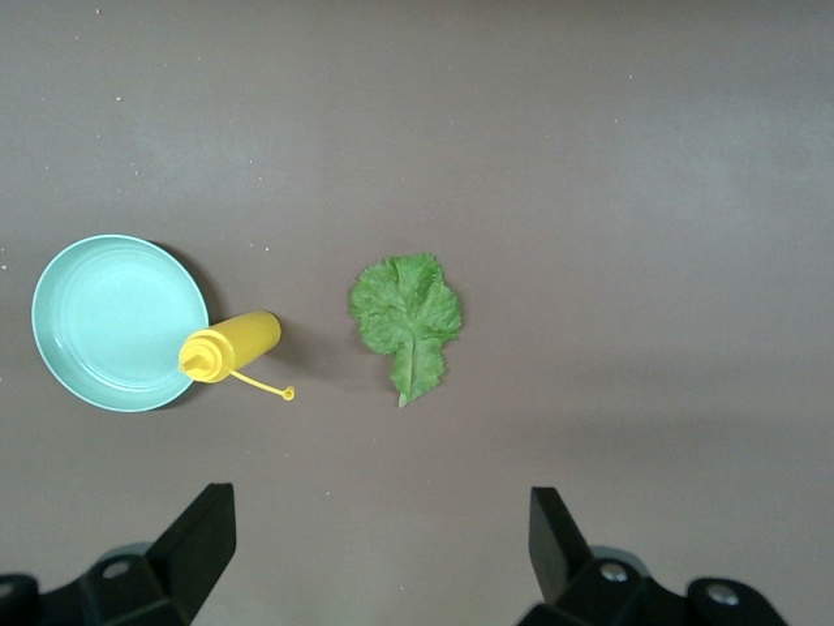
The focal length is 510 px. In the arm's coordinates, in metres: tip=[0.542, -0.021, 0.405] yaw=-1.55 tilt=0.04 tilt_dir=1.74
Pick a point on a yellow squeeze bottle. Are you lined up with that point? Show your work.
Yellow squeeze bottle: at (222, 348)
Where the gripper would land: (420, 326)
Gap right in the picture ~ -0.167 m
Gap up in the picture ~ 0.000 m
Picture right, in the arm's axes = (cos(yaw), sin(yaw)) = (cos(-1.55), sin(-1.55)) = (0.021, -1.000)
Picture up, in the arm's axes = (-sin(yaw), cos(yaw)) = (1.000, 0.021)
Move = gap right * picture right + gap up * picture up = -0.167 * (0.021, -1.000) + 0.000 * (1.000, 0.021) = (-0.004, 0.167) m
Goal = tip + move = (0.542, -0.021) + (-0.004, 0.167) = (0.538, 0.146) m
Distance to move = sqrt((-0.004)**2 + 0.167**2) = 0.167 m
Lined up (within 0.02 m)? 0.167 >= 0.02, so no
